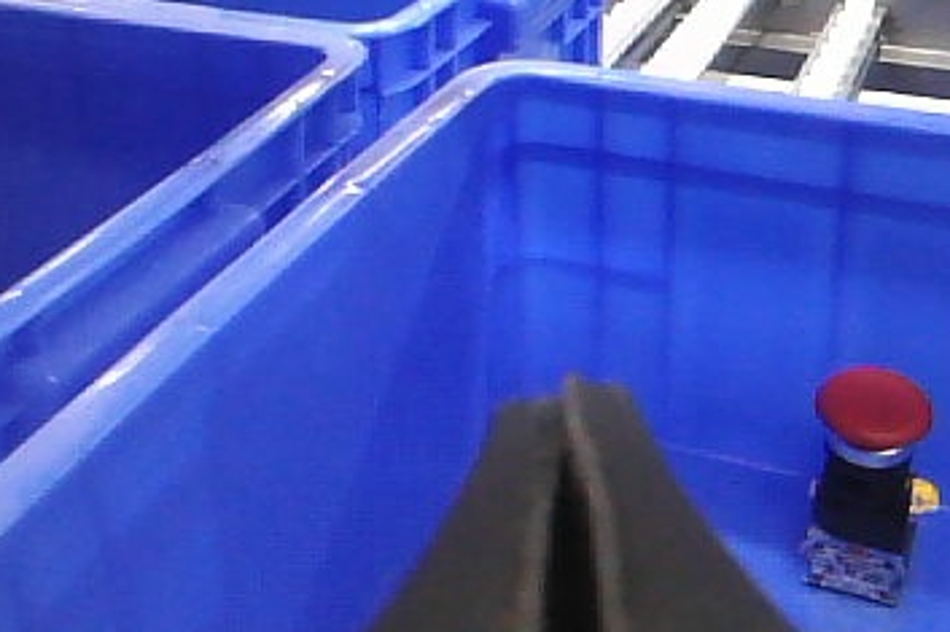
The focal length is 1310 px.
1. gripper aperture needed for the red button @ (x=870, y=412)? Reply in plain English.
In reality, the red button @ (x=870, y=412) is 36 mm wide.
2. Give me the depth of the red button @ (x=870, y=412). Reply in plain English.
The red button @ (x=870, y=412) is at a depth of 420 mm.
